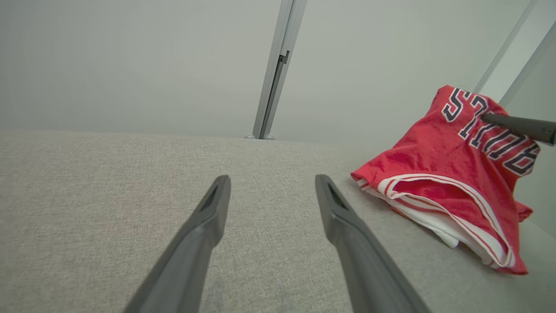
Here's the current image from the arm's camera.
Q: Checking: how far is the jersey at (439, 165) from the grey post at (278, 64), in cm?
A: I'd say 50.2 cm.
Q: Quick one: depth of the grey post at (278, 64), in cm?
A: Roughly 61.8 cm.
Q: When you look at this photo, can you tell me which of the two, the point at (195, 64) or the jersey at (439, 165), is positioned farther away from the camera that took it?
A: The point at (195, 64) is more distant.
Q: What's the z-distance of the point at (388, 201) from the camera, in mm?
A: It's roughly 273 mm from the lens.
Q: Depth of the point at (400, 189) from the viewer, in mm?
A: The depth is 265 mm.
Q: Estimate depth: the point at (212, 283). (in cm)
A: Its depth is about 14.4 cm.
